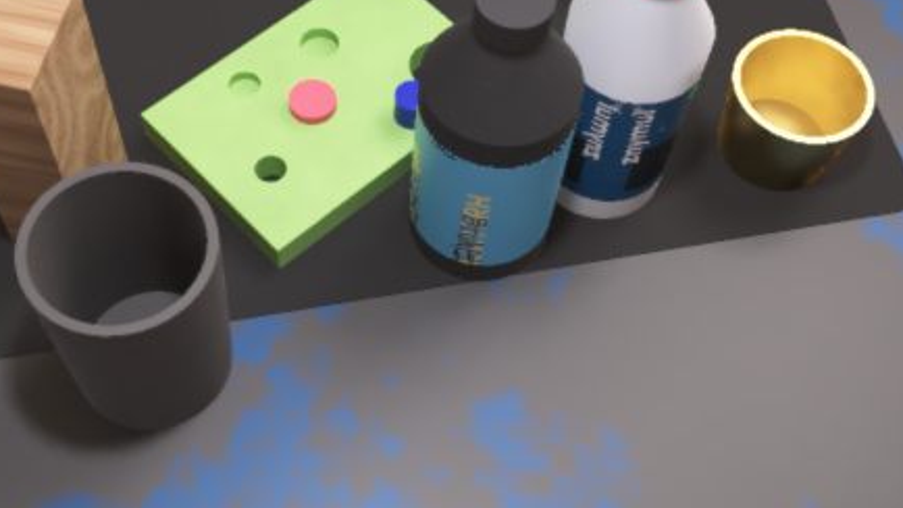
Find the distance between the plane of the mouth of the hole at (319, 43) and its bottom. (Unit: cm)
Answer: 0.7
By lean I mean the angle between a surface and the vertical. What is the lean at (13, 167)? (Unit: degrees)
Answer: 0
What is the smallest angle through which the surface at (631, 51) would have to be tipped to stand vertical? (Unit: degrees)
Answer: 30
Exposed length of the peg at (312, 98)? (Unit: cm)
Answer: 0.6
